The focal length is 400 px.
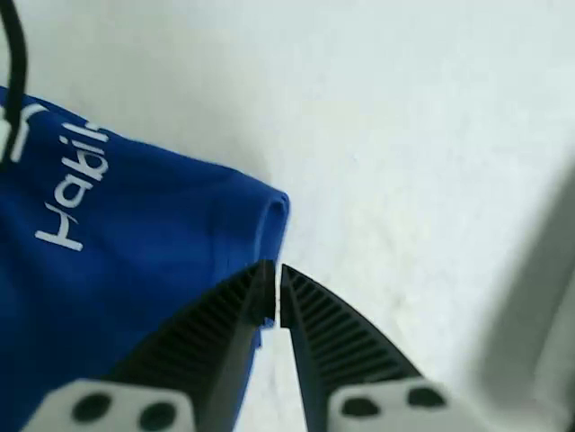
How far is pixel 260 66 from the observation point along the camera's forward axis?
174mm

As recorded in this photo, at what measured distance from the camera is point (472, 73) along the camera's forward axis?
17.9 centimetres

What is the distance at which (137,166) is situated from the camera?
0.166 metres

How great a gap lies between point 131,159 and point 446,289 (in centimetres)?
14.8

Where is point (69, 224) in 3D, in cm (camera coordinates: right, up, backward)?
(-9.3, -0.3, -16.7)

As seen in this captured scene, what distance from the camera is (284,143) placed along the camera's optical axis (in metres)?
0.177

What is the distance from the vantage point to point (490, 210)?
0.601 feet

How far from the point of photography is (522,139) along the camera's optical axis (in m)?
0.182

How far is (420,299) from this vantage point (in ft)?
0.605

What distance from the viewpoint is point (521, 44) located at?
17.9cm

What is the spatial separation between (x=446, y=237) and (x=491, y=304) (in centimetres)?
3.8

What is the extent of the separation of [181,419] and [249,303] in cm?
4.3

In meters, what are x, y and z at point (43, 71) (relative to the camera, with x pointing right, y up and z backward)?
(-0.105, 0.060, -0.167)

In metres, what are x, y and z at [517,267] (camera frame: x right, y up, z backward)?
(0.101, -0.023, -0.186)

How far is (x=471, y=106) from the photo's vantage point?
180 mm

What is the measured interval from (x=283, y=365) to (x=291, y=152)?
0.313ft

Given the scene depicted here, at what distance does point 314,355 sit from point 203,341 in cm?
2.6

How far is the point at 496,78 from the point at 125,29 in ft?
0.525
